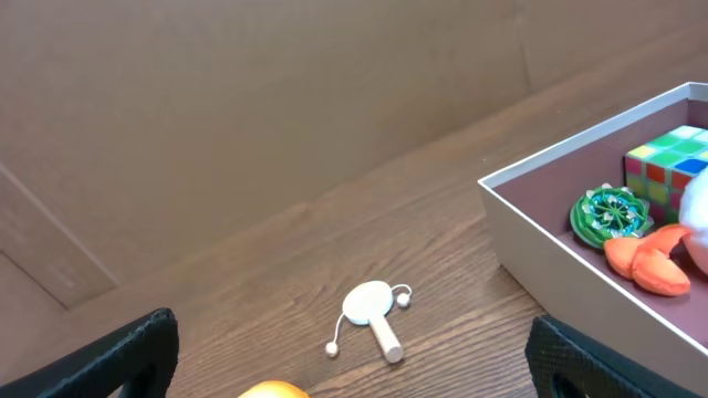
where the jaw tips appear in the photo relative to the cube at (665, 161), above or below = below
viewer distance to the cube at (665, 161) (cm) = 27
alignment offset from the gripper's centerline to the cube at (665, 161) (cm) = right: 24 / down: 2
